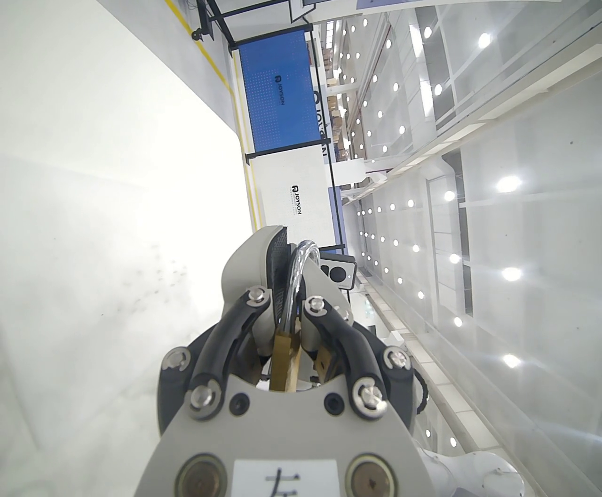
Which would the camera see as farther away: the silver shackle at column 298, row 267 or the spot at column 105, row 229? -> The spot at column 105, row 229 is the farther one.
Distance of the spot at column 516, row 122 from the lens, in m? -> Roughly 2.899 m from the viewpoint.
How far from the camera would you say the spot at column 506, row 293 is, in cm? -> The camera is 346.7 cm from the spot at column 506, row 293.
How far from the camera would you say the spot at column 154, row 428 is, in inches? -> Around 9.2 in.
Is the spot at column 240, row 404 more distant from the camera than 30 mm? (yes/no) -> Yes.
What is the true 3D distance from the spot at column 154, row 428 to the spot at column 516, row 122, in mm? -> Roughly 4711 mm.
